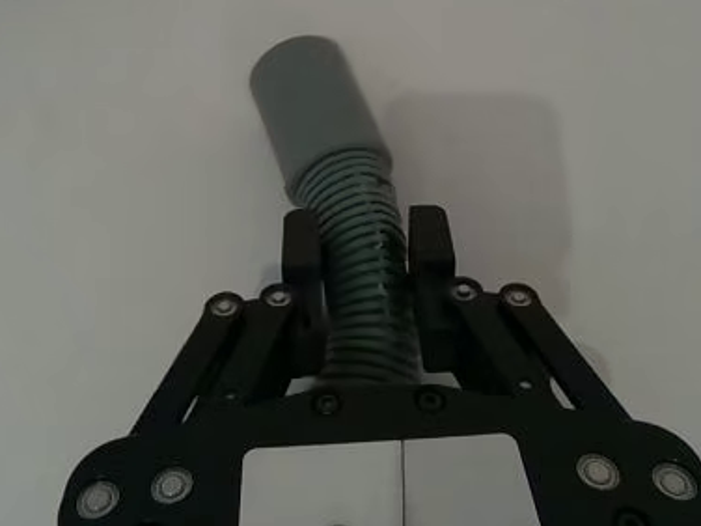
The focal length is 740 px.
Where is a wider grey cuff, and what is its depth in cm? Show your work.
Location: (314, 105)
Edge pixels: (267, 133), (361, 93)
Apparent size = sqrt((361 - 267)**2 + (133 - 93)**2) = 102 px
Actual size ~ 2.7 cm
Distance from the camera = focal length * actual size / apparent size = 740 * 2.7 / 102 = 19.6 cm
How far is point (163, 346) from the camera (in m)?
0.193
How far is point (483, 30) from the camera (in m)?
0.220
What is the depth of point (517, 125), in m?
0.203
